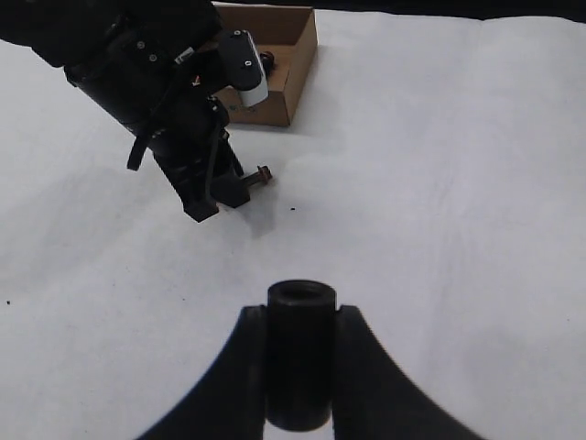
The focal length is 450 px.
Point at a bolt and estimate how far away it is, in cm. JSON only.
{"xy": [263, 174], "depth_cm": 44.8}
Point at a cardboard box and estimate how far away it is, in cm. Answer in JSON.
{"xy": [281, 31], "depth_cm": 57.6}
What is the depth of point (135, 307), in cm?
39.7
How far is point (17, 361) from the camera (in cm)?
38.2
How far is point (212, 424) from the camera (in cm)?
6.4
